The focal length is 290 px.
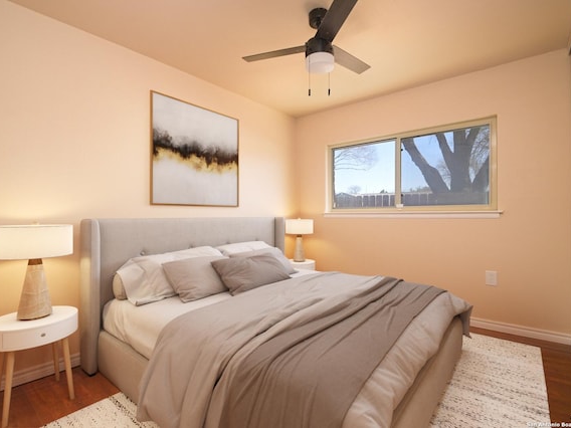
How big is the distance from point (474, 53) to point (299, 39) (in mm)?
1616

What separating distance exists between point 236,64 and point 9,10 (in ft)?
5.30

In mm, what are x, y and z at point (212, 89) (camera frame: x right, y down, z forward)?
(-803, -1374, 3273)

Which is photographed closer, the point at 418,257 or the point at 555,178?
the point at 555,178

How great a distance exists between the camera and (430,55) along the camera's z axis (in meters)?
2.64

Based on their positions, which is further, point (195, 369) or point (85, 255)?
point (85, 255)

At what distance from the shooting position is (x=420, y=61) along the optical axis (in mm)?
2748

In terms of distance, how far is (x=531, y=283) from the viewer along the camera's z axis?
270cm

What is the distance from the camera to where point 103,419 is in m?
1.69

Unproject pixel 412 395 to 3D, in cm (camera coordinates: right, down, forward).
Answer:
(57, 82, 131)

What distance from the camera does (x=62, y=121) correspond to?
2267 mm

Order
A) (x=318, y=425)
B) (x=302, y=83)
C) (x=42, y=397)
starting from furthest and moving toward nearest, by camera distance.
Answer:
(x=302, y=83)
(x=42, y=397)
(x=318, y=425)

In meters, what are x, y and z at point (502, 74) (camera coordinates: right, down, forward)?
(2.11, -1.36, 2.81)

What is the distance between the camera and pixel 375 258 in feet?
11.9

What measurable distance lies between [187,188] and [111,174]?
0.71 m

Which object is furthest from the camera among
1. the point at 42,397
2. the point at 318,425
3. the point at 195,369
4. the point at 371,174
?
the point at 371,174

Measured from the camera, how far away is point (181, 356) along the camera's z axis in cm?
146

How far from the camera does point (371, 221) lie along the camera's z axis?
3.67 meters

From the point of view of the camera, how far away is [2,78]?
2024 millimetres

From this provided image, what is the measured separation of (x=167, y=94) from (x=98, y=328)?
6.96 ft

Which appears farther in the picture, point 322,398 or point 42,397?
point 42,397

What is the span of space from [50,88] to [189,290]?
1.81m

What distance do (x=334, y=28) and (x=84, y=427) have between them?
2.70 m
